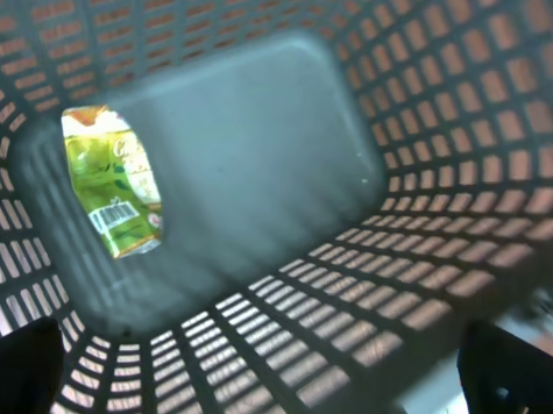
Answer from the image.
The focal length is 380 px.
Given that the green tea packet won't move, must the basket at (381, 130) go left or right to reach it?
left

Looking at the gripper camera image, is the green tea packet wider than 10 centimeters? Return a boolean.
false

